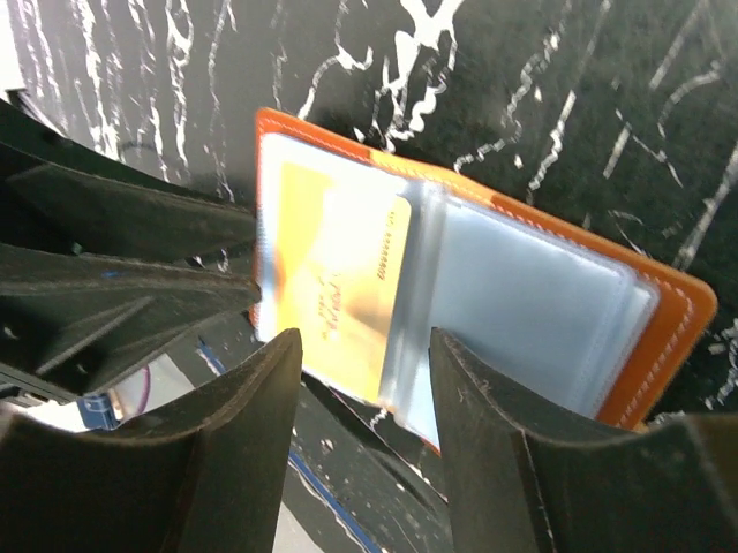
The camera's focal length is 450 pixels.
The spot at (665, 258) is at a depth of 10 centimeters.
Relative to the camera, the spot at (482, 38) sits at a depth of 12 centimeters.
The spot at (667, 411) has a depth from the camera of 11 centimeters.
The z-distance from the camera to the spot at (276, 480) is 11 centimeters.
